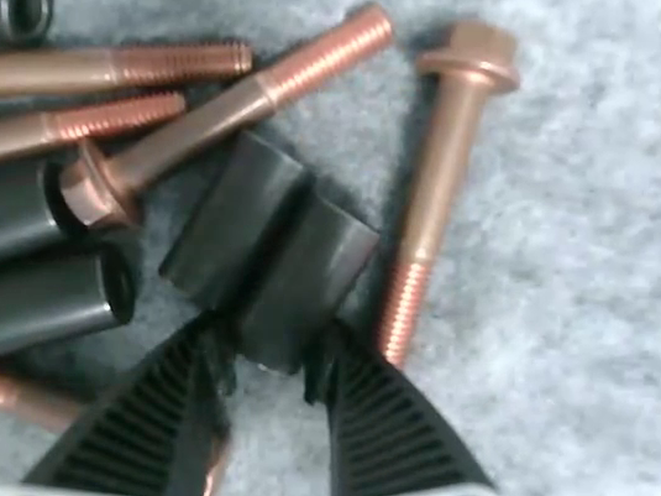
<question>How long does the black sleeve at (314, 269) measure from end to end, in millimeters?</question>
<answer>36 mm</answer>
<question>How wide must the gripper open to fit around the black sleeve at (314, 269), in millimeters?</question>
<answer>17 mm</answer>
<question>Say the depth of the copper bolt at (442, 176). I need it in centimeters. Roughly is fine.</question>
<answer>12 cm</answer>
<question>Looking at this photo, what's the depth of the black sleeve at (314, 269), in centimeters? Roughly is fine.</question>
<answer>12 cm</answer>
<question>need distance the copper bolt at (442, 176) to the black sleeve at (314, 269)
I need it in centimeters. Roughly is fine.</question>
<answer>3 cm</answer>
